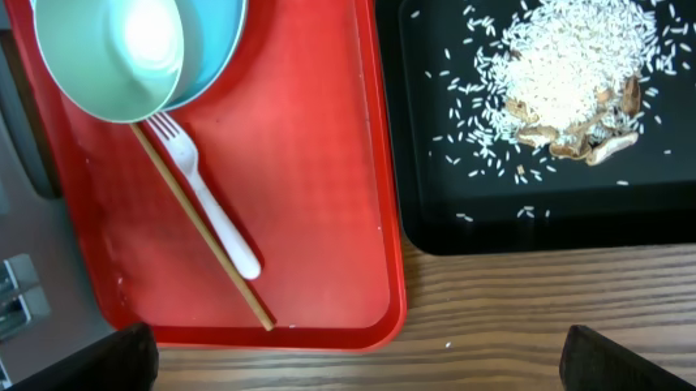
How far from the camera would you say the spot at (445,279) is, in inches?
about 13.2 in
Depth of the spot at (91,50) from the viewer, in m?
about 0.329 m
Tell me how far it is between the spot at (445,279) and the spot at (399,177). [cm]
about 9.7 cm
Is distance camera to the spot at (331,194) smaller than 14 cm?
no
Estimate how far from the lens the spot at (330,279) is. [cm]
about 35.7 cm
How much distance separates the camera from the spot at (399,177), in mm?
about 296 mm
